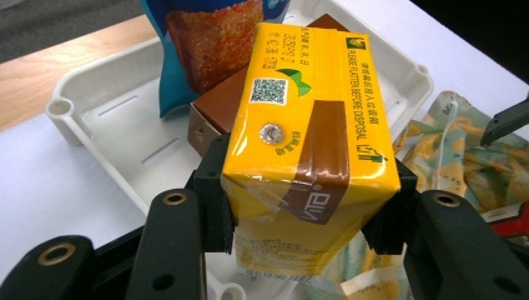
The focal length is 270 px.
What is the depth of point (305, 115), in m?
0.075
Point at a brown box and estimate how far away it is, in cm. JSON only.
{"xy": [213, 109], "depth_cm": 18.1}
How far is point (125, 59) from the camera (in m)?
0.213
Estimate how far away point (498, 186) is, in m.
0.276
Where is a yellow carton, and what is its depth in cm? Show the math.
Pixel: (311, 178)
Edges: (230, 144), (395, 164)
Apparent size = sqrt((395 - 230)^2 + (164 - 144)^2) = 166 px
Real size ≈ 4.2 cm
Distance = focal length * real size / apparent size = 270 * 4.2 / 166 = 6.8 cm
